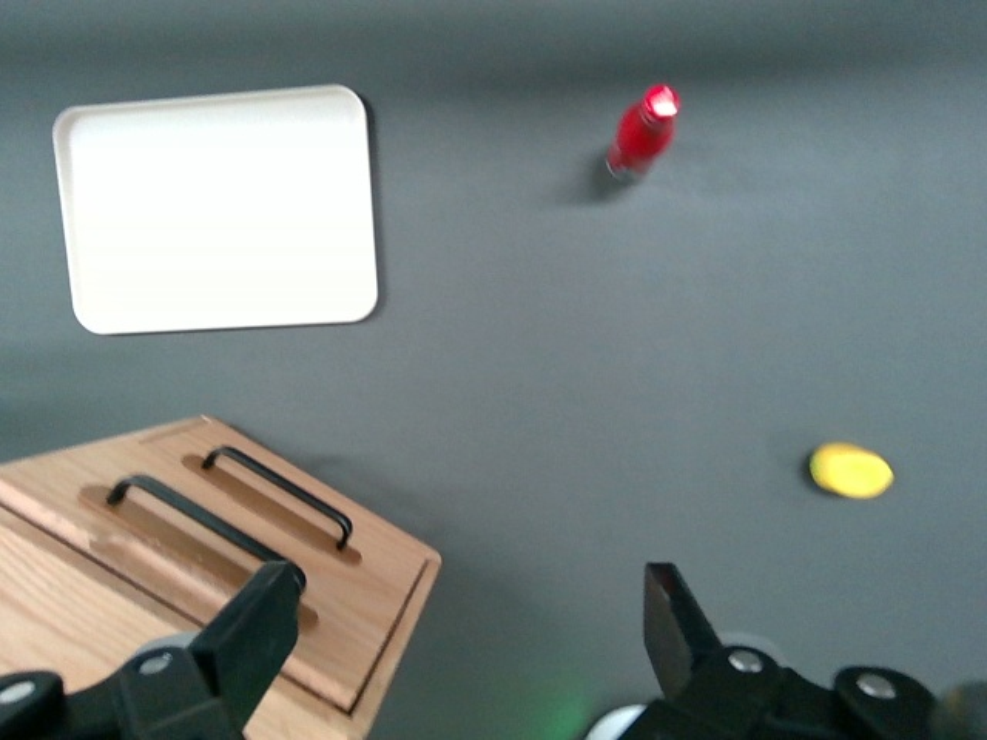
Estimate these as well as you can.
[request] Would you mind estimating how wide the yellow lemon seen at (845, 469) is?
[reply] The yellow lemon seen at (845, 469) is roughly 5.5 centimeters across.
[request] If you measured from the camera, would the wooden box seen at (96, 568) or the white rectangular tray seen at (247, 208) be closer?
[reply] In the comparison between the wooden box seen at (96, 568) and the white rectangular tray seen at (247, 208), the closer to the camera is the wooden box.
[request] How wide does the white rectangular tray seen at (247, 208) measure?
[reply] The breadth of the white rectangular tray seen at (247, 208) is about 27.5 centimeters.
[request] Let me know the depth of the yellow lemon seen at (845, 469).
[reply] Along the camera's viewing axis, the yellow lemon seen at (845, 469) is 64.8 centimeters out.
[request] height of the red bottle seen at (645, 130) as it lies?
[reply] In this pose, the height of the red bottle seen at (645, 130) is 18.9 centimeters.
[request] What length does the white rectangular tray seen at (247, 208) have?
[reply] Based on the photo, the length of the white rectangular tray seen at (247, 208) is estimated at 38.5 centimeters.
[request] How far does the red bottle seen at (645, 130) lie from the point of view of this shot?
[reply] The z-distance from the camera to the red bottle seen at (645, 130) is 51.9 centimeters.
